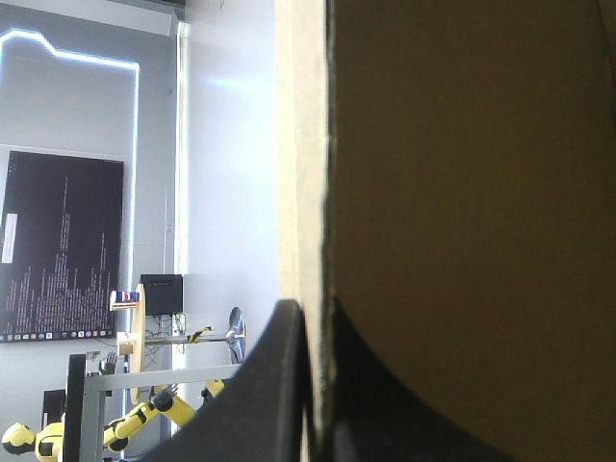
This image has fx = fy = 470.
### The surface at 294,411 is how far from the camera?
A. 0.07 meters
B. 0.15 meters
A.

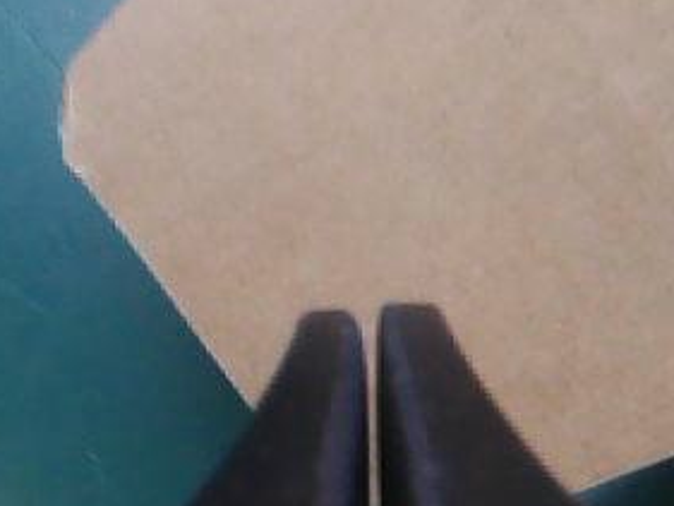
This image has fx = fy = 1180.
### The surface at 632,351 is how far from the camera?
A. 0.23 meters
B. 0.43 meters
A.

